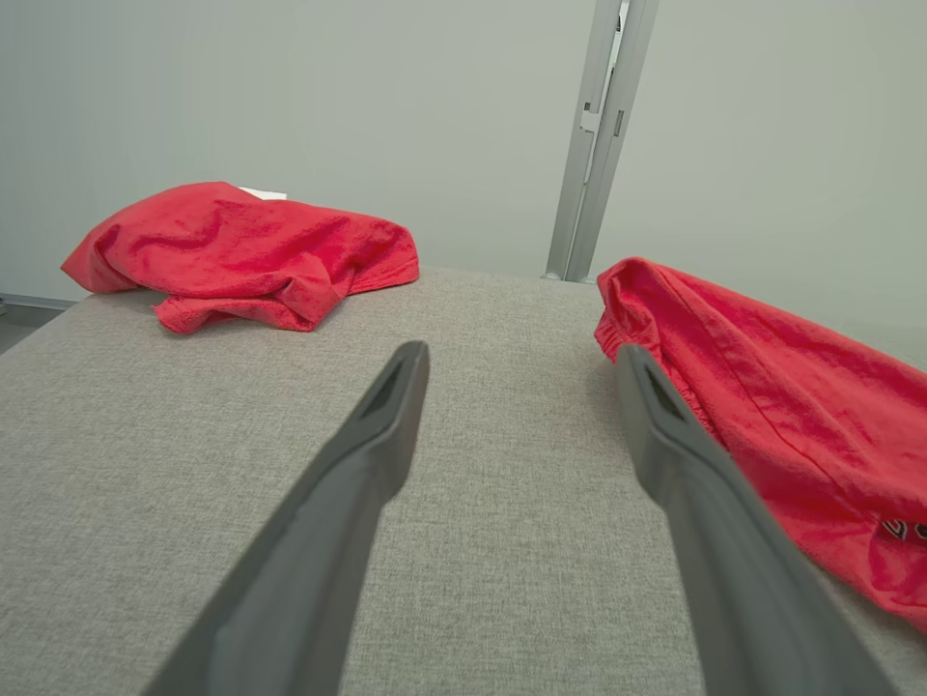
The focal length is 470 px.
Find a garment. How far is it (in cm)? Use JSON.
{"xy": [257, 259], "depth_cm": 35.4}
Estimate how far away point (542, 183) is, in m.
0.72
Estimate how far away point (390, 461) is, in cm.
8.2
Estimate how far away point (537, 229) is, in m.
0.76
